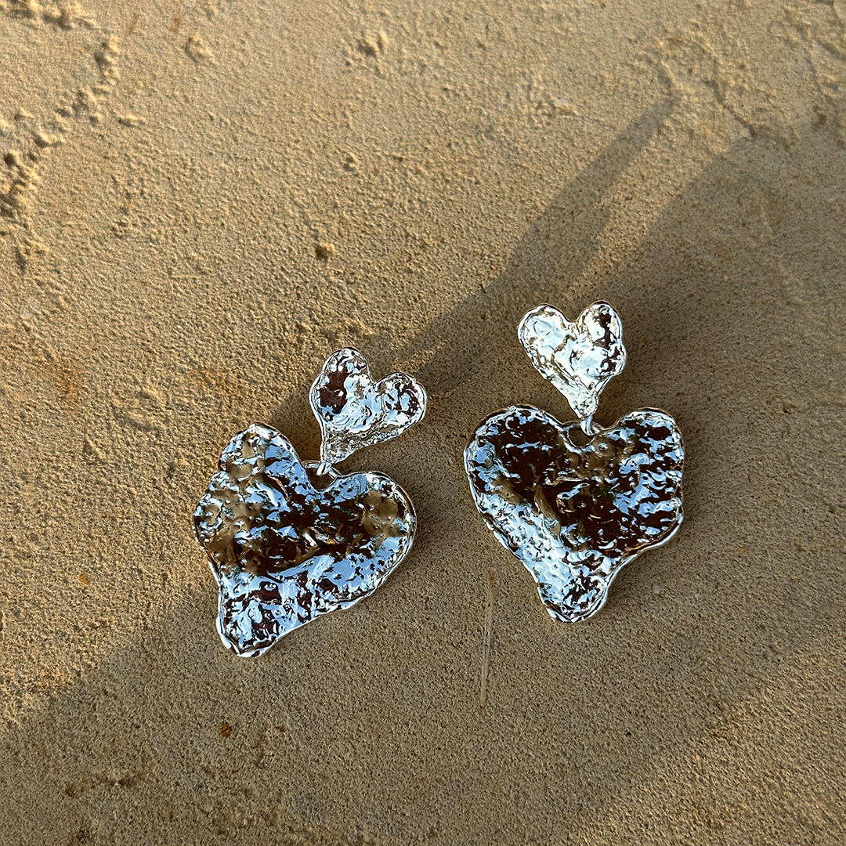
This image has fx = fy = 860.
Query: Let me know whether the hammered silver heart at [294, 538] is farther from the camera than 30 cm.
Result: no
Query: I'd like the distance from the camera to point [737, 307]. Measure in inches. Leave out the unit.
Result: 6.8
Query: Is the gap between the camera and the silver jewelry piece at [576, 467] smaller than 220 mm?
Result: yes
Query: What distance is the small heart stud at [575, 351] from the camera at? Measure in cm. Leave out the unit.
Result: 16.5
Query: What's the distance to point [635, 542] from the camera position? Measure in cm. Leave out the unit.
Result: 16.6
